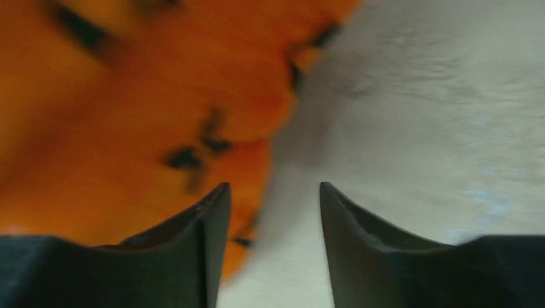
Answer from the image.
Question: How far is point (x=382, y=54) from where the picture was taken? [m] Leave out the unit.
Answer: 0.253

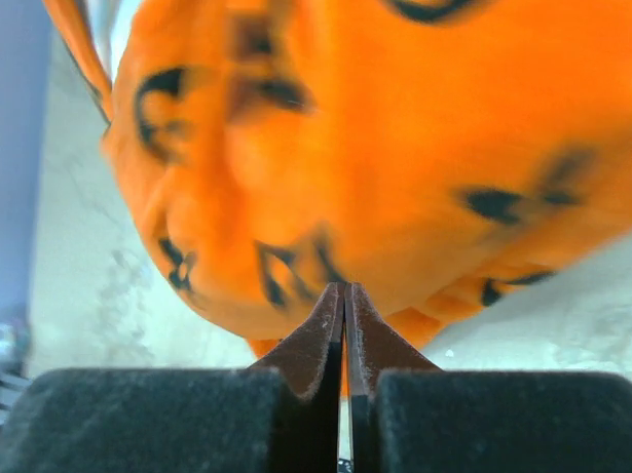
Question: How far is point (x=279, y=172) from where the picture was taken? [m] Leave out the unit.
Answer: 0.186

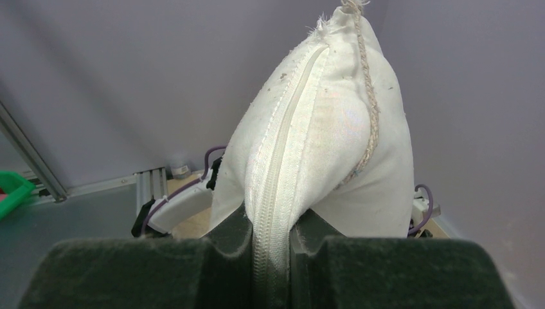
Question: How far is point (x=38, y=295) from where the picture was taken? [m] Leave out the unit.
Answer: 0.031

